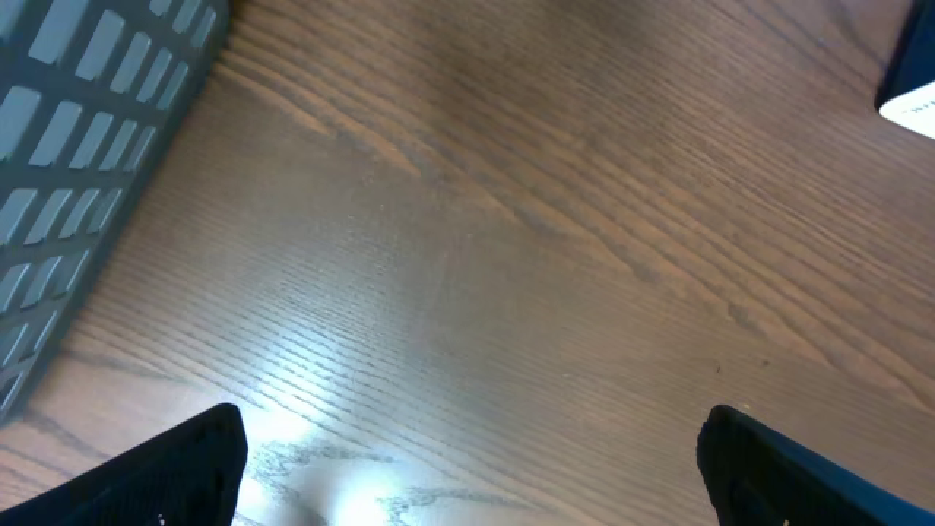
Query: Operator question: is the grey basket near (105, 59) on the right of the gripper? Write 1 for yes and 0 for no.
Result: 0
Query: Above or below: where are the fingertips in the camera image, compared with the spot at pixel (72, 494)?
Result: above
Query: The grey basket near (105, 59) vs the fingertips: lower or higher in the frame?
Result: higher
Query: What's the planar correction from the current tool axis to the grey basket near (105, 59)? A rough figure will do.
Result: left: 14 centimetres, then up: 6 centimetres
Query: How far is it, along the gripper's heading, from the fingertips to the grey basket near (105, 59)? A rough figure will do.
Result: 13 centimetres
